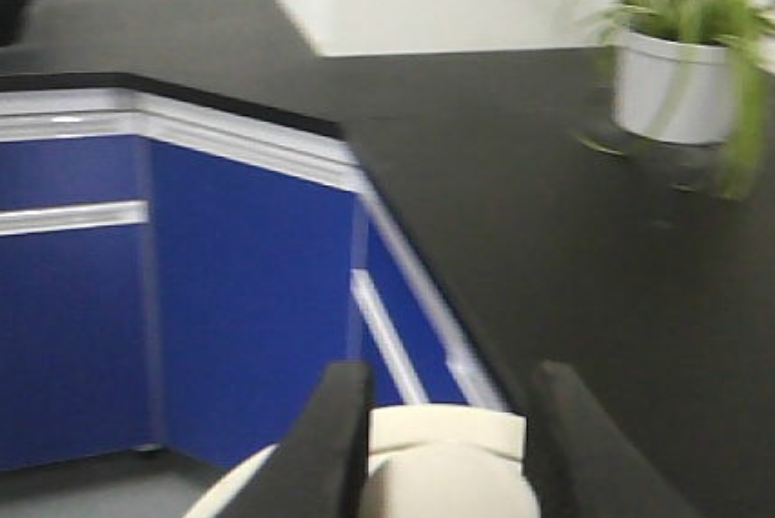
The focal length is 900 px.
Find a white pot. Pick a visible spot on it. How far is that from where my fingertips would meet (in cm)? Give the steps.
Where the fingertips would meet: pixel (450, 429), depth ≈ 12.0 cm
White pot: pixel (672, 88), depth ≈ 105.2 cm
Ahead = object depth - fingertip depth = 105.2 - 12.0 = 93.2 cm
Right of the fingertips ≈ 26.0 cm
Down from the fingertips ≈ -16.7 cm
Straight-line distance = √(ahead² + right² + down²) = √(93.2² + 26.0² + (-16.7)²) = 98.2 cm
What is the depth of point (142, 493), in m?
1.54
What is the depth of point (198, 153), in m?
1.24
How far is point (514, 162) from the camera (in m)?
1.01
